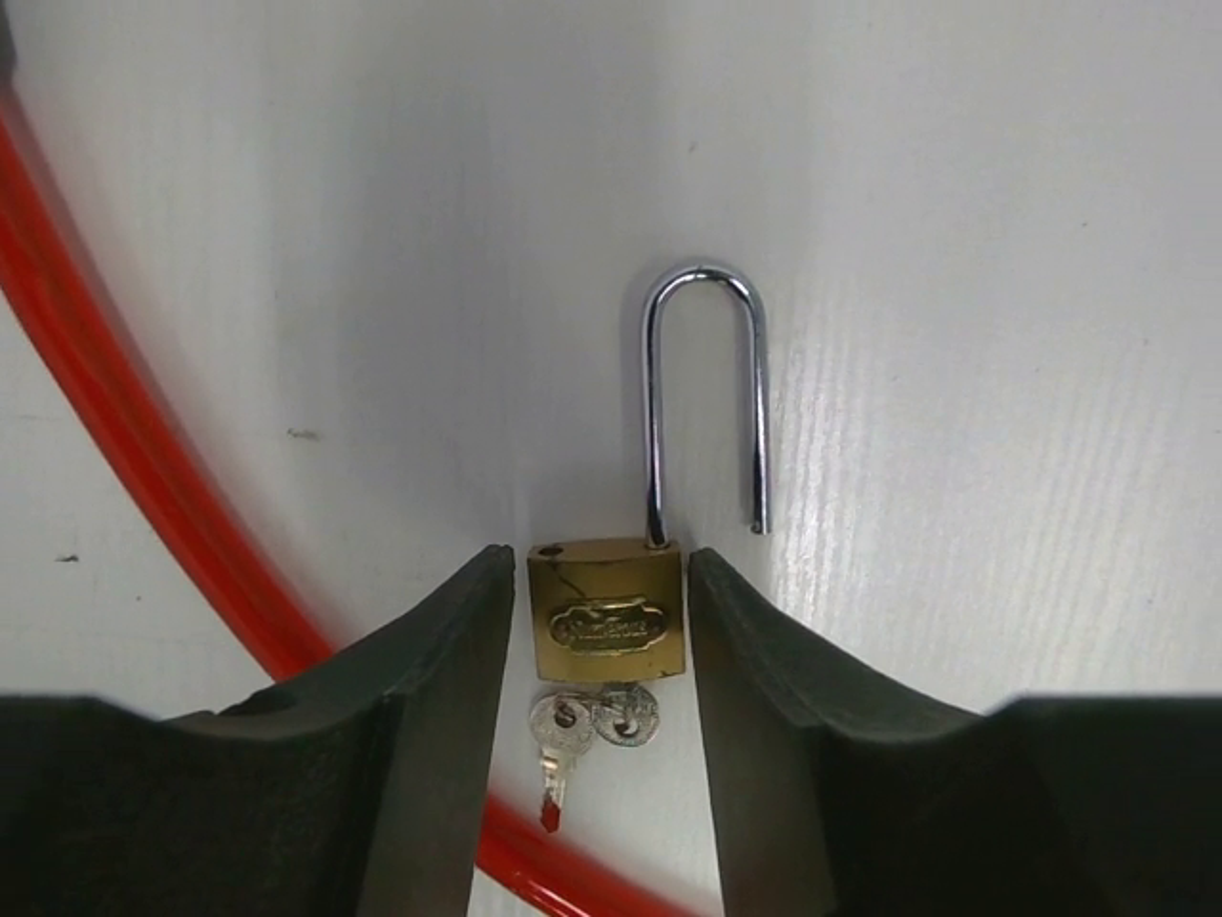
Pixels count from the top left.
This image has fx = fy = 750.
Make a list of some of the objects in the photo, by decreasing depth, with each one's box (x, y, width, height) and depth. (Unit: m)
small silver key: [529, 693, 65, 140]; 0.161 m
small silver key: [594, 684, 67, 63]; 0.155 m
red cable: [0, 90, 689, 827]; 0.139 m

